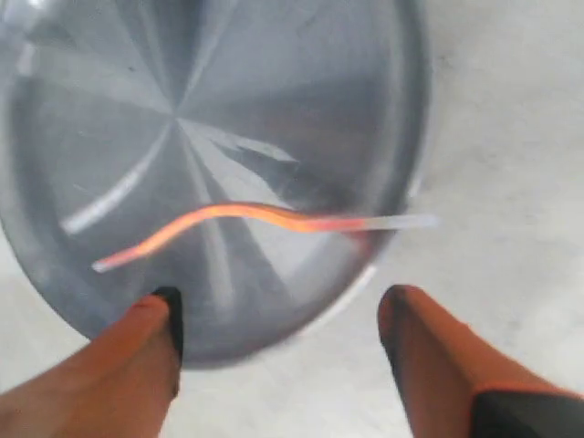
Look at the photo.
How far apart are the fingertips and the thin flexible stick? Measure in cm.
approximately 9.3 centimetres

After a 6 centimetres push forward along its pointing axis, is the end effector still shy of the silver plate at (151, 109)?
yes

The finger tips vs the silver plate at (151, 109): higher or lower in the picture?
lower

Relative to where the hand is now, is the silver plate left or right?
left

